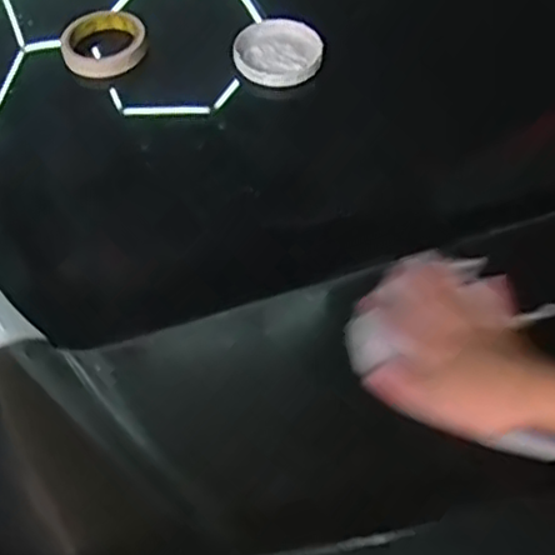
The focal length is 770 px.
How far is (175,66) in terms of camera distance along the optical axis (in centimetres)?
179.1

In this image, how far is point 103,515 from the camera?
519 mm

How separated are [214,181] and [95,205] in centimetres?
12.1

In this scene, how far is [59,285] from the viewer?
759 millimetres

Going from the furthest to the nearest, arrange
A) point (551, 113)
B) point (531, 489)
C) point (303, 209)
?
1. point (551, 113)
2. point (303, 209)
3. point (531, 489)

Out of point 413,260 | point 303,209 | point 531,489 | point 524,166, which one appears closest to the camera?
point 531,489

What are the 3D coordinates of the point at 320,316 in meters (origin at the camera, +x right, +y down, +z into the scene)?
(0.036, 0.033, 0.647)

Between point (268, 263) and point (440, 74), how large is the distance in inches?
35.62

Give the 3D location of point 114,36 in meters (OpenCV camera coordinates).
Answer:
(-0.184, -0.272, 0.859)

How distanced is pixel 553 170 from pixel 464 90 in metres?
0.254

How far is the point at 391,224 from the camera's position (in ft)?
6.421

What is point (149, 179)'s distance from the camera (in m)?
0.753

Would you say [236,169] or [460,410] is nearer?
[460,410]

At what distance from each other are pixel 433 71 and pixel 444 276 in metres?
0.976

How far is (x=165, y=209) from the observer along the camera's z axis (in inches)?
29.77

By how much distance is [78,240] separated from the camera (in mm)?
760

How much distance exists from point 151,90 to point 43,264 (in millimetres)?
1160

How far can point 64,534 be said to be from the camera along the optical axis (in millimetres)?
519

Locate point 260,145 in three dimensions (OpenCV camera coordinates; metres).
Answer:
(-0.016, -0.127, 0.740)

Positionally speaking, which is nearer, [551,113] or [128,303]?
[128,303]

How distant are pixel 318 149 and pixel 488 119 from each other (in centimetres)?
55.0

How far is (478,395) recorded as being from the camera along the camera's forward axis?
1.777 feet
